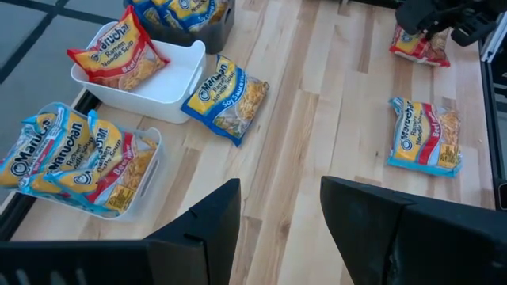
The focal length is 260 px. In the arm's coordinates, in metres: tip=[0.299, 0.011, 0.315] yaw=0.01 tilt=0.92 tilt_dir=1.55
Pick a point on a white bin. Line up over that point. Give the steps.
White bin: at (143, 104)
Spot straight below the gripper: (256, 274)
Offset right in the picture ≈ -0.189 m
Offset up in the picture ≈ 0.244 m
Picture right, in the arm's axes = (cos(yaw), sin(yaw)) = (cos(0.01), sin(0.01)) = (1.000, 0.010)
Picture up, in the arm's axes = (-sin(yaw), cos(yaw)) = (-0.010, 1.000)
Move = offset right · picture right + offset up · picture up = -0.189 · (1.000, 0.010) + 0.244 · (-0.010, 1.000) = (-0.191, 0.242) m
Target = tip + move = (0.299, 0.011) + (-0.191, 0.242) = (0.108, 0.253) m
Distance to move = √((-0.191)² + 0.242²) = 0.308 m
Lined up to begin with (within 0.02 m)? 0.308 ≥ 0.02, so no
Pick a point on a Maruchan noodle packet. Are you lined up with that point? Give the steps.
Maruchan noodle packet: at (425, 151)
Spot straight below the gripper: (256, 274)
Offset right in the picture ≈ 0.278 m
Offset up in the picture ≈ 0.176 m
Picture right, in the arm's axes = (cos(yaw), sin(yaw)) = (cos(0.01), sin(0.01)) = (1.000, 0.010)
Picture up, in the arm's axes = (-sin(yaw), cos(yaw)) = (-0.010, 1.000)
Move = offset right · picture right + offset up · picture up = 0.278 · (1.000, 0.010) + 0.176 · (-0.010, 1.000) = (0.276, 0.179) m
Target = tip + move = (0.299, 0.011) + (0.276, 0.179) = (0.575, 0.190) m
Distance to move = √(0.276² + 0.179²) = 0.329 m
Lined up (within 0.02 m)? 0.329 ≥ 0.02, so no
